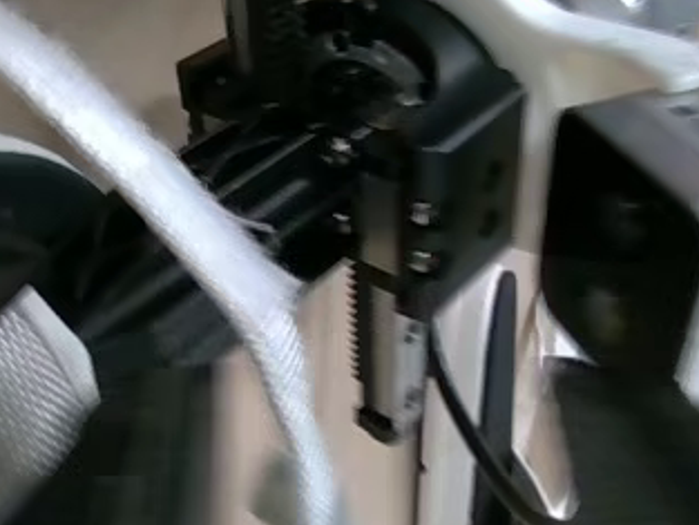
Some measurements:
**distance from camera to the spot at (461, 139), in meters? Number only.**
0.140

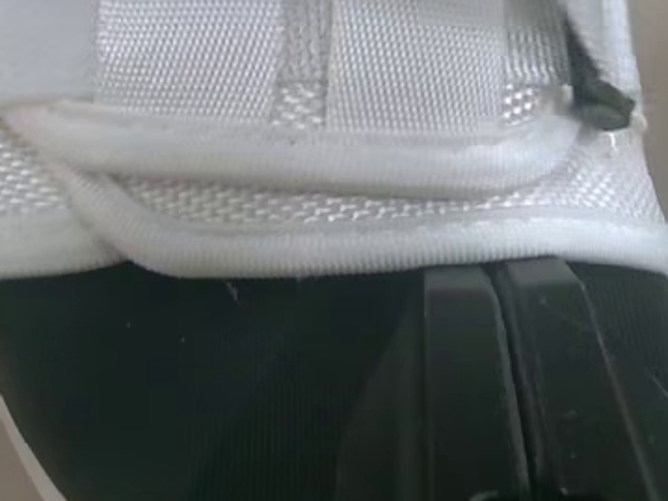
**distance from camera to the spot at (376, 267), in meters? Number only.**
0.087

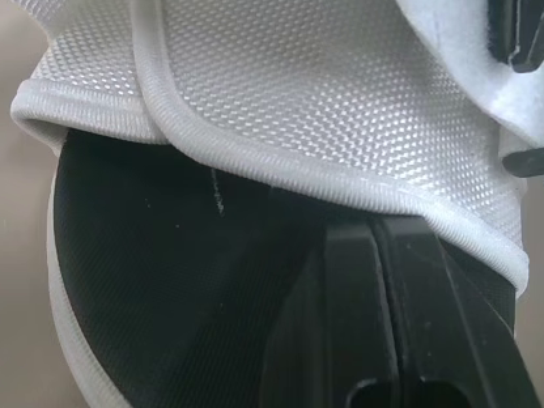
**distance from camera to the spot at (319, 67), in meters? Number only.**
0.094

